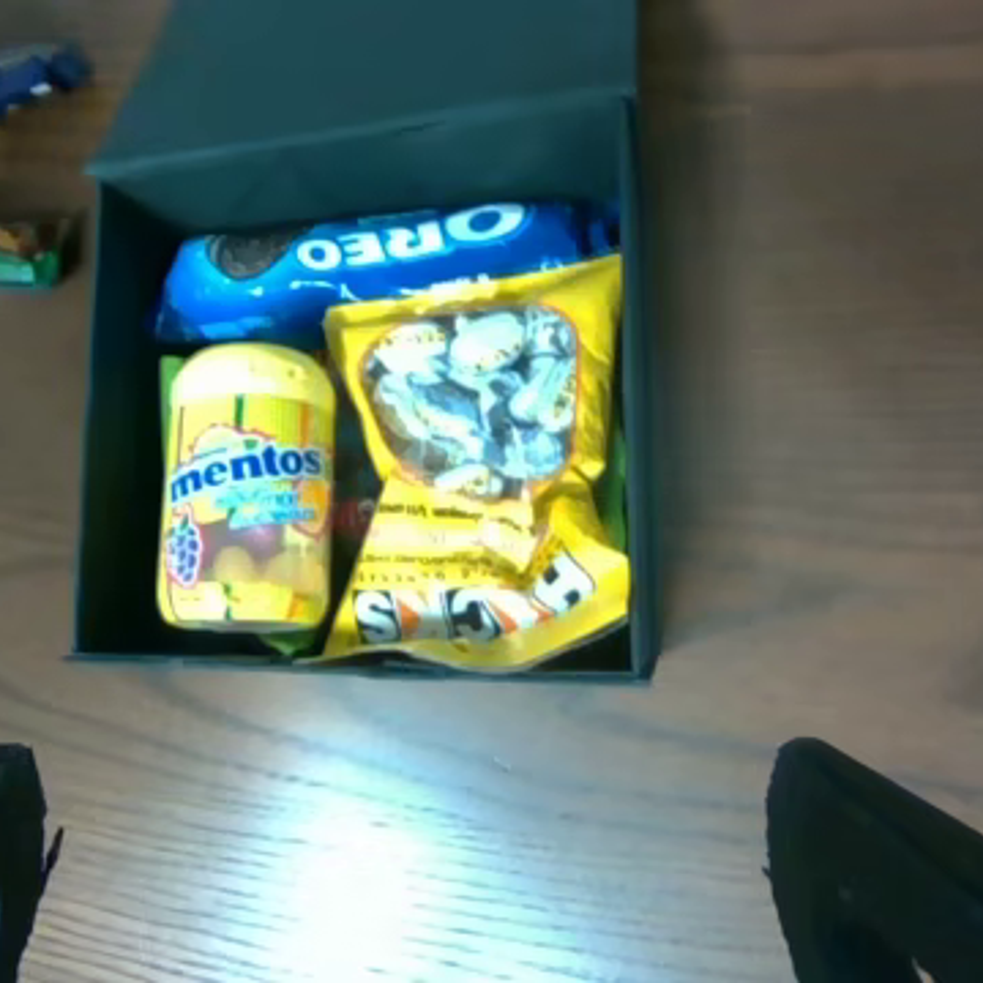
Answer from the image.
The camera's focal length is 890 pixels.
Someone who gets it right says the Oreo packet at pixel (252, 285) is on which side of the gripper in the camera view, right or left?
Left
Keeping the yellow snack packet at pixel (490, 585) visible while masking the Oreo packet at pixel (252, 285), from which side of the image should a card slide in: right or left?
Left
